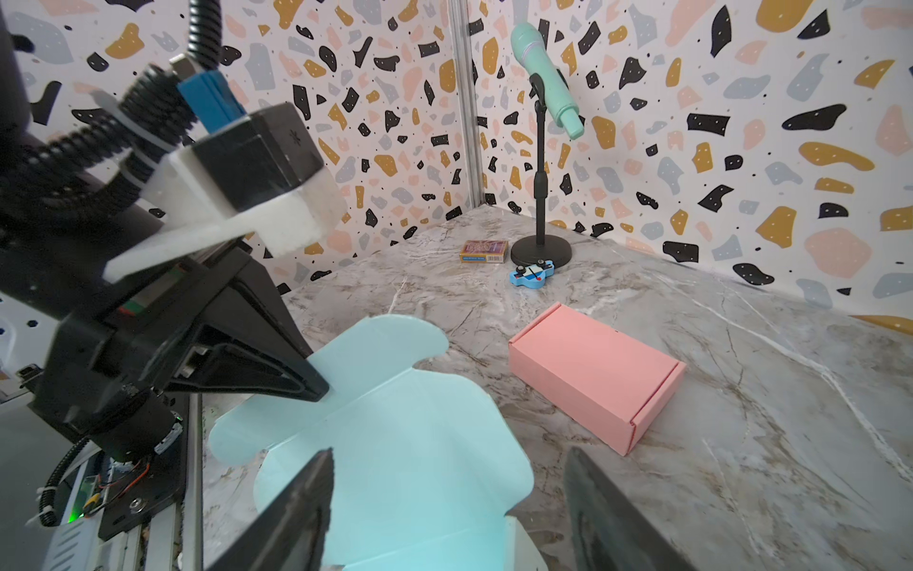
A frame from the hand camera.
the pink box at pixel x=600, y=375 lateral side vs the fingertips: right
lens-to-pink box at pixel x=600, y=375 distance (meters): 0.331
